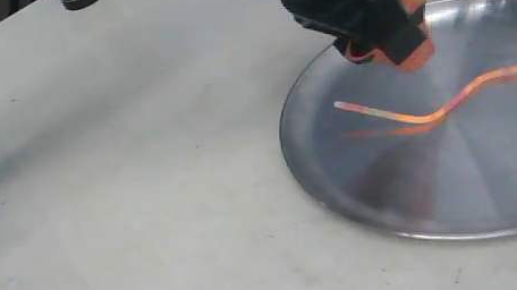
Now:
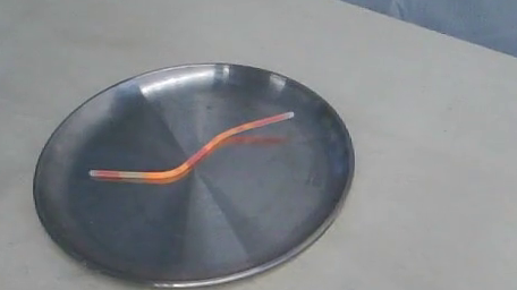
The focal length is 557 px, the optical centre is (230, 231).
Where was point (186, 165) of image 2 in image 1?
[442, 111]
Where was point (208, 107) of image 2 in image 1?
[473, 45]
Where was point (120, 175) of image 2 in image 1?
[367, 120]
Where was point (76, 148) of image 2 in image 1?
[321, 93]
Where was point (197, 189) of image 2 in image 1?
[453, 138]
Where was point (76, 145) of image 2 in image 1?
[321, 89]
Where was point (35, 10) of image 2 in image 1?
out of view
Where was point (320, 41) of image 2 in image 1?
out of view
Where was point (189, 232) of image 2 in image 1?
[443, 183]
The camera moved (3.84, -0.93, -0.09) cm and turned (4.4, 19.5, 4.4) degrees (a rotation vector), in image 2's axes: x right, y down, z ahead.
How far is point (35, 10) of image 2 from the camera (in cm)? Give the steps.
Match in image 1: out of view, so can't triangulate
Depth by eye ≈ 69.9 cm
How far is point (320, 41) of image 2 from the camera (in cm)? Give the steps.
Match in image 1: out of view, so can't triangulate
Depth by eye ≈ 60.7 cm
